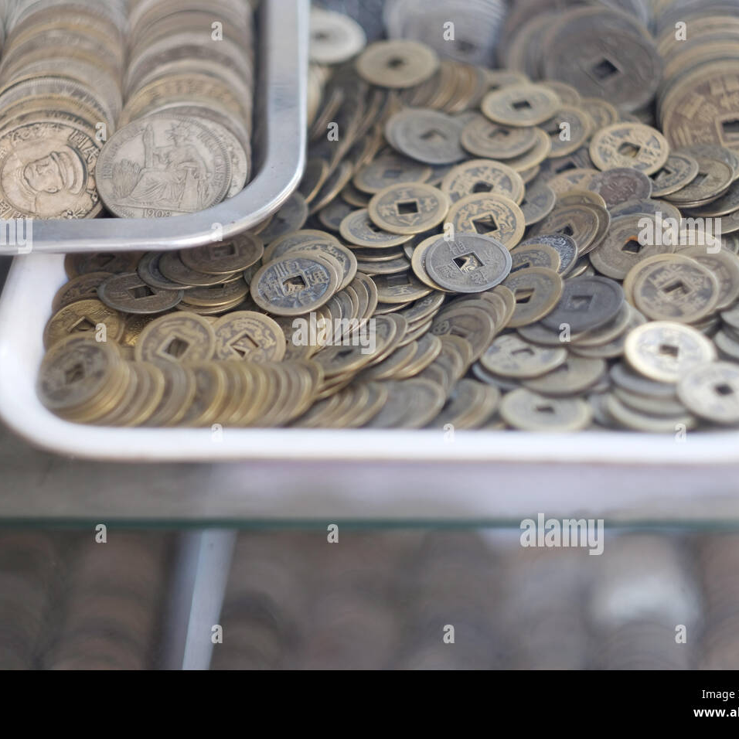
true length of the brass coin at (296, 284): 26 mm
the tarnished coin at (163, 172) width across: 38 mm
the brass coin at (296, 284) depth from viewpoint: 398 mm
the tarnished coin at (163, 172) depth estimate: 401 mm
